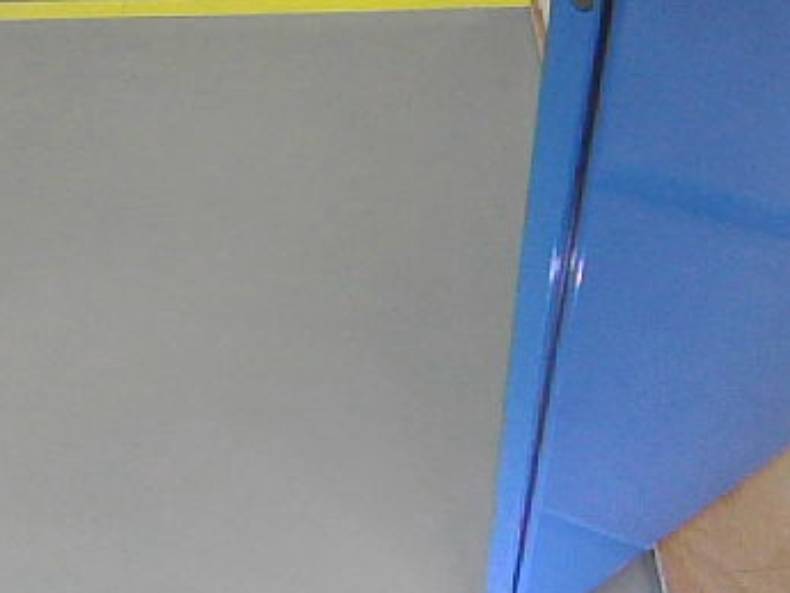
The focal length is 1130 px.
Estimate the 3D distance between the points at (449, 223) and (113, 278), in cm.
52.8
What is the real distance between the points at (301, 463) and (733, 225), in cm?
76.5
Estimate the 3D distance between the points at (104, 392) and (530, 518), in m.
0.723
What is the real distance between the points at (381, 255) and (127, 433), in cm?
47.1
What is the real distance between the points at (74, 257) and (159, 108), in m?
0.359
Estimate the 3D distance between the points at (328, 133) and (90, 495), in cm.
77.7
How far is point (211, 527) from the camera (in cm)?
144.2
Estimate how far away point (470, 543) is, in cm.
142.0
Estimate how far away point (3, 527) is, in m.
1.458
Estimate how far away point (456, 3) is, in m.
2.161
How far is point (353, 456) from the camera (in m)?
1.506
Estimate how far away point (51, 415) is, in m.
1.560
